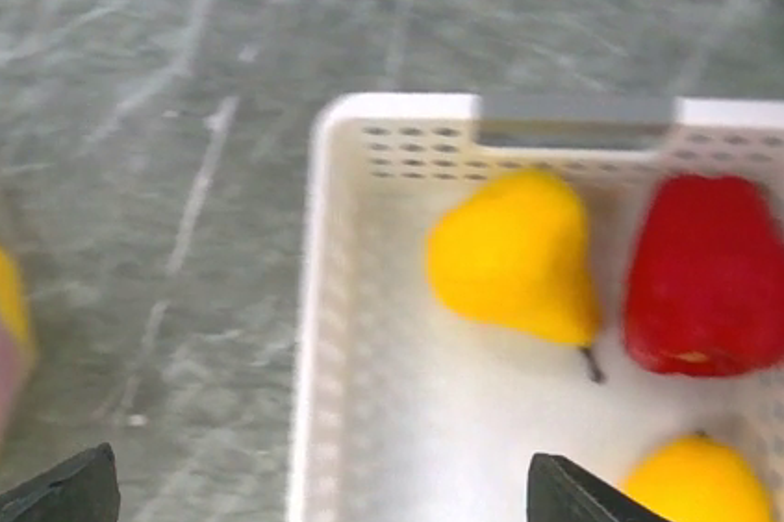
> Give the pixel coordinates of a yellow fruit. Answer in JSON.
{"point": [519, 261]}
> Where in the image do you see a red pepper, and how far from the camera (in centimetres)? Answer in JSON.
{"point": [710, 278], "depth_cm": 32.3}
